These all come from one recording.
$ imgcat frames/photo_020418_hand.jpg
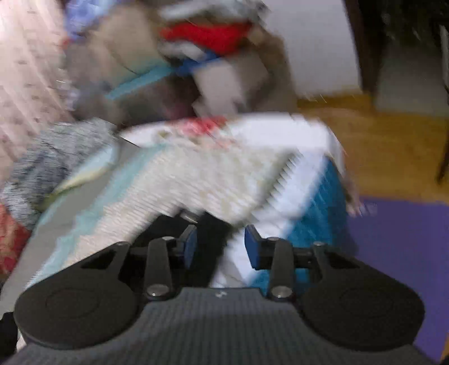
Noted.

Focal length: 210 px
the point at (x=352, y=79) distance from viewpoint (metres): 1.009
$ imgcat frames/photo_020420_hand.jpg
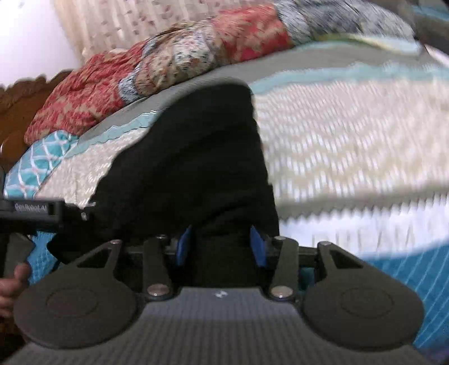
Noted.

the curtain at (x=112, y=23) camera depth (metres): 0.960
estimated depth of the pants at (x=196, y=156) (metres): 0.149
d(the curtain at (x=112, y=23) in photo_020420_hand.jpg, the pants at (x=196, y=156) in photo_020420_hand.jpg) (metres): 1.502
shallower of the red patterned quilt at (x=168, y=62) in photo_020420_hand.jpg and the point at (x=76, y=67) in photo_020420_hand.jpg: red patterned quilt at (x=168, y=62) in photo_020420_hand.jpg
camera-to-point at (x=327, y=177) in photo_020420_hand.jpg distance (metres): 0.176
